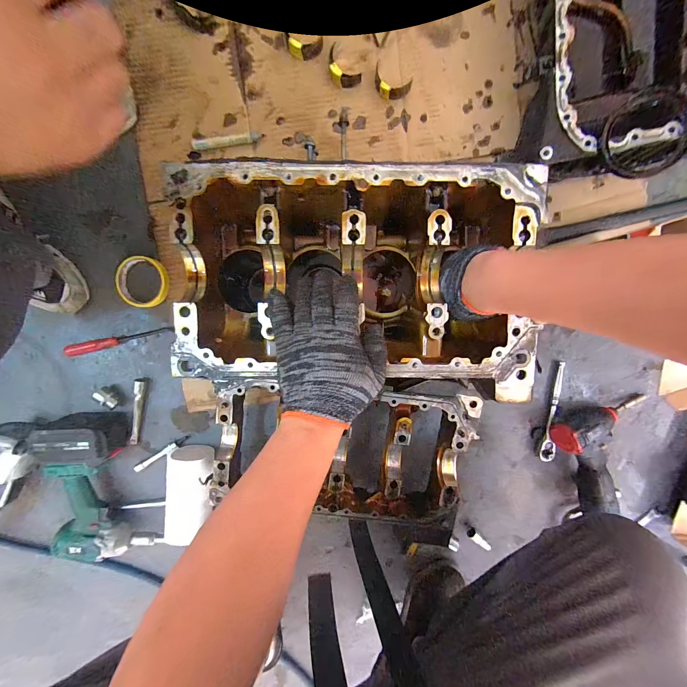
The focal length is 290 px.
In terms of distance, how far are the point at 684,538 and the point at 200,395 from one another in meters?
1.02

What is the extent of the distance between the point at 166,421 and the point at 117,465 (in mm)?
119

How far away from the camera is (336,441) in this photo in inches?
11.44

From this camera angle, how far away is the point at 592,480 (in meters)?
0.54

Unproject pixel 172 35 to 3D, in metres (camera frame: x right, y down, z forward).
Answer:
(-0.291, -0.523, 0.496)

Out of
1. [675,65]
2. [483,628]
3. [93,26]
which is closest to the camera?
[93,26]

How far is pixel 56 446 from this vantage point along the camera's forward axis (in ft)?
1.57

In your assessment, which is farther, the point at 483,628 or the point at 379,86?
the point at 379,86

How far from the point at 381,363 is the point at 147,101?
0.60m

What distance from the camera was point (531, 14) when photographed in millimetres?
473

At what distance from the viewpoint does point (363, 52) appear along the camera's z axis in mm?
497

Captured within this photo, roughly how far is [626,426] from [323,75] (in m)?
0.87

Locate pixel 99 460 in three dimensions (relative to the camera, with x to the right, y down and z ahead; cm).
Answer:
(-42.1, 20.1, 50.4)

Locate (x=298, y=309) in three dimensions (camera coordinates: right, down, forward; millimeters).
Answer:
(-49, -38, 320)

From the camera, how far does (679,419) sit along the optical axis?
22.72 inches

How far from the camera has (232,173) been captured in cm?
30.8

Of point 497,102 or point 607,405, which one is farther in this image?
point 607,405

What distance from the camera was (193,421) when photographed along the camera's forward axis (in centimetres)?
57.4

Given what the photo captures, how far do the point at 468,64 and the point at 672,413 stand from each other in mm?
756

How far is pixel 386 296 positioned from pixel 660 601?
0.53m

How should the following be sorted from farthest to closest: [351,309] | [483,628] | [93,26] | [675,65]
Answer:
[675,65], [483,628], [351,309], [93,26]

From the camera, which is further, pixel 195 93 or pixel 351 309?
pixel 195 93

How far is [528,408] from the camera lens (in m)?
0.59
